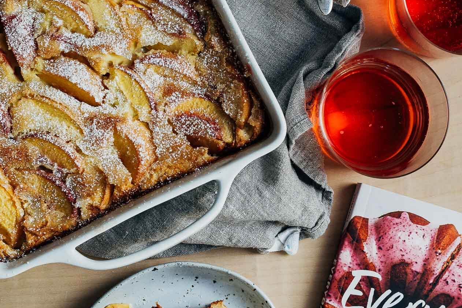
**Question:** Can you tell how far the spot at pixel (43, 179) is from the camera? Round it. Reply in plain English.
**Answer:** About 52 centimetres.

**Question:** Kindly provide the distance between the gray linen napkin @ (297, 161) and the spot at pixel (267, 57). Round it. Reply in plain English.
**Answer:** Best guess: 8 centimetres.

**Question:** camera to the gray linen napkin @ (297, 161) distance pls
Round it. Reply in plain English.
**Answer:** 59 centimetres from the camera.

